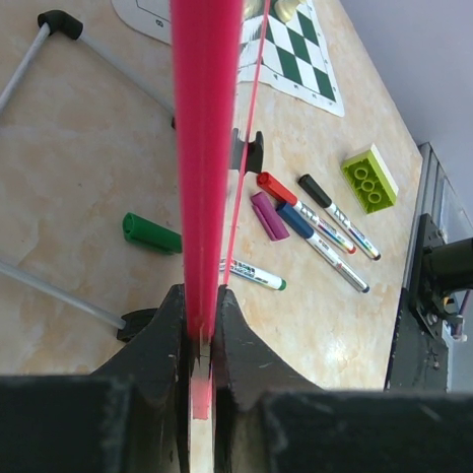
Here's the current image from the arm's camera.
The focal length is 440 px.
Q1. How far should the end effector advance along its axis to be level with the marker @ (x=266, y=180)?
A) 18.1 cm B) 10.8 cm
A1. A

Q2. How far should the end effector advance along its axis to be level with the board @ (x=295, y=60)?
A) 37.0 cm B) 65.6 cm
A2. A

Q3. Must the jaws be moved left so they line up with the marker @ (x=266, y=180)?
A) No B) Yes
A3. A

Q4. Should the jaws be shifted right to match up with the board @ (x=295, y=60)?
A) No B) Yes
A4. B

